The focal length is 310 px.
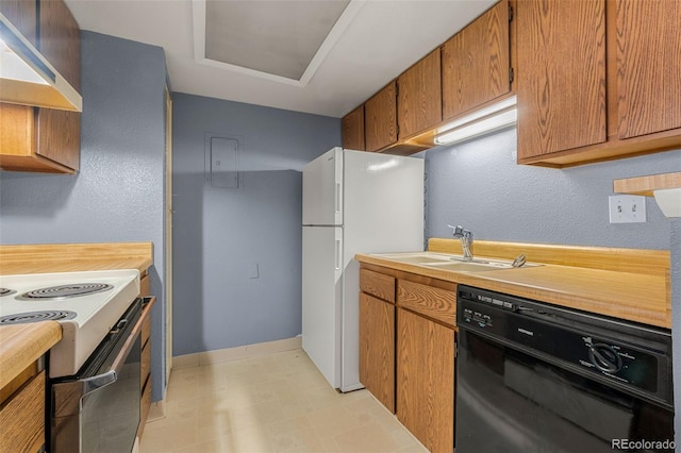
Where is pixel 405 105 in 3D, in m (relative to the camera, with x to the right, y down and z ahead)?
(0.44, -0.81, 2.08)

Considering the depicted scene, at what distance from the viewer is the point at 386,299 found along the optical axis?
1801mm

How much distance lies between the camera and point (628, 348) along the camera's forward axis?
0.79m

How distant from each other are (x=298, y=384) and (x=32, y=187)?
1.97 meters

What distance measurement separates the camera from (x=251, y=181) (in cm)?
269

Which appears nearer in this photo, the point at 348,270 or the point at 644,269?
the point at 644,269

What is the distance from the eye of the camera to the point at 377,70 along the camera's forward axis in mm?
2104

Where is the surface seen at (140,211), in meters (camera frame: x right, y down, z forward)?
(-1.18, -0.09, 1.84)

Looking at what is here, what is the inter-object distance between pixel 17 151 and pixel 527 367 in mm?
2122

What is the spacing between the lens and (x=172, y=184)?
8.04 ft

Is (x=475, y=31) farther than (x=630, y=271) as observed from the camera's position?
Yes

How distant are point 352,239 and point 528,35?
54.6 inches

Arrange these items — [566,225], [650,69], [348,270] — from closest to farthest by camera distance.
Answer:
[650,69] < [566,225] < [348,270]

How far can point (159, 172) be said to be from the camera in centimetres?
186

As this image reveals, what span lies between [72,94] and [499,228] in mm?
2087

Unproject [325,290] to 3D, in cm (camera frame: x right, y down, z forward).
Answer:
(-11, 46, 222)

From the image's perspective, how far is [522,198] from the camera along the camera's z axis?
1725mm

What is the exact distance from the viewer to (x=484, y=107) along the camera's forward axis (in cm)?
154

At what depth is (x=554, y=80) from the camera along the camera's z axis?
1265mm

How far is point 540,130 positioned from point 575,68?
0.24 meters

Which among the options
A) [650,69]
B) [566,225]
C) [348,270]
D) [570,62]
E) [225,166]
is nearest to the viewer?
[650,69]

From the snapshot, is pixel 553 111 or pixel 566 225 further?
pixel 566 225

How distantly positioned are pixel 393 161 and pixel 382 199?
29cm
